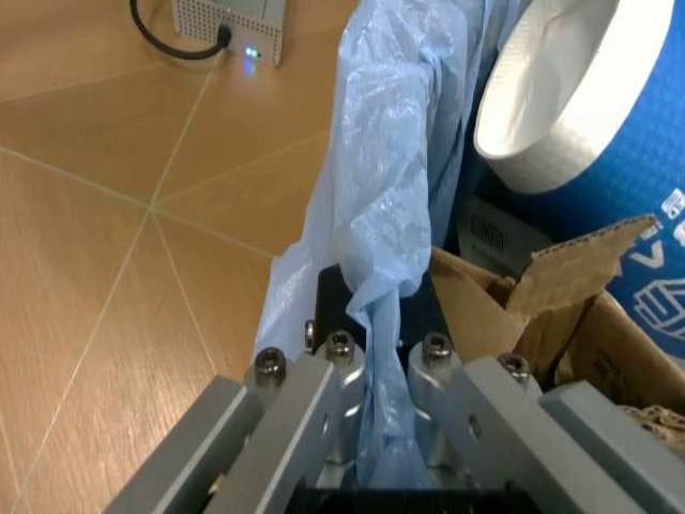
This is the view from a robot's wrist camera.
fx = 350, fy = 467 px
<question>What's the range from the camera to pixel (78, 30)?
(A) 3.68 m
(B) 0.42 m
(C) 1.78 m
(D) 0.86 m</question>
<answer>B</answer>
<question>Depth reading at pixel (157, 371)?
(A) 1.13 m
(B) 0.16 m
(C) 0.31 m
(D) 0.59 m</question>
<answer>C</answer>
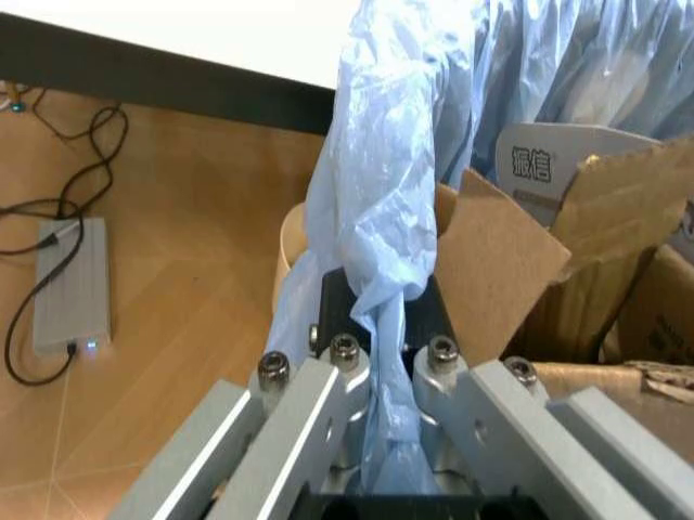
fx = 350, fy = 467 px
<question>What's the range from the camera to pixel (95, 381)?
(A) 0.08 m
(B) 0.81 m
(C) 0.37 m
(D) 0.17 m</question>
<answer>B</answer>
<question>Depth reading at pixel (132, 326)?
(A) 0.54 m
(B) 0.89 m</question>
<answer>B</answer>
